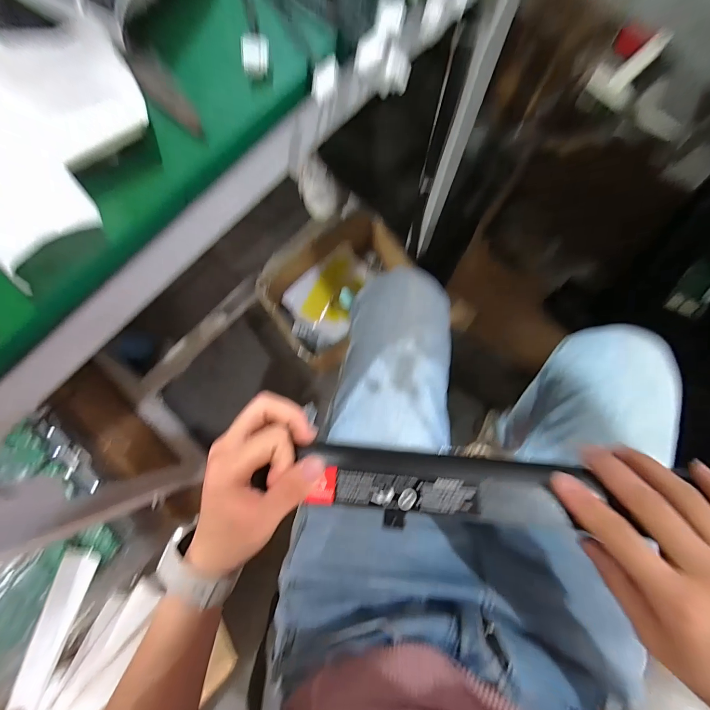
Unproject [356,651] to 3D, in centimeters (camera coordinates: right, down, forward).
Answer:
(0.1, 25.0, 29.7)

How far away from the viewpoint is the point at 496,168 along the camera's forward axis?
0.963m

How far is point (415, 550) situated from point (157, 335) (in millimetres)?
1051

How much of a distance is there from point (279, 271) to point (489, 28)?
58.2 centimetres

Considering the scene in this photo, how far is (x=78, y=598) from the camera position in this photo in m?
0.612

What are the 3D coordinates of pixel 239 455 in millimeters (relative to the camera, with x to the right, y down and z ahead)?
(-75, 65, 228)

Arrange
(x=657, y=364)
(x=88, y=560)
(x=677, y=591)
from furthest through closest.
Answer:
(x=88, y=560)
(x=657, y=364)
(x=677, y=591)

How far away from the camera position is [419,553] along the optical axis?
337 millimetres

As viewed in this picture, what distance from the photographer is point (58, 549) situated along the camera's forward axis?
0.634 meters

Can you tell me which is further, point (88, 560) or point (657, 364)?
point (88, 560)

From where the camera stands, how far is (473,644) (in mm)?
277

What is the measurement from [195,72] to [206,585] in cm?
32.6

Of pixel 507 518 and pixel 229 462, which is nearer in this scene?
pixel 229 462

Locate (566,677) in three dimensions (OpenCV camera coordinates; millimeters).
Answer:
(175, 267, 290)

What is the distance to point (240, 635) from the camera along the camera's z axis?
0.586 metres

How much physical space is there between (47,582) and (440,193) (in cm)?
98.5

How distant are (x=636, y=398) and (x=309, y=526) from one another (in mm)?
373

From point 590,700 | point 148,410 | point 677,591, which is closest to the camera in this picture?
point 677,591

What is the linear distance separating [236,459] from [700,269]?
0.694 meters

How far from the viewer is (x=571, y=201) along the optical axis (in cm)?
88.2

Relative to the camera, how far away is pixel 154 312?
1.065m

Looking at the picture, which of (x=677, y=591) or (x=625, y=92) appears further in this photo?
(x=625, y=92)

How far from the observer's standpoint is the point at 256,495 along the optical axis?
0.766 ft
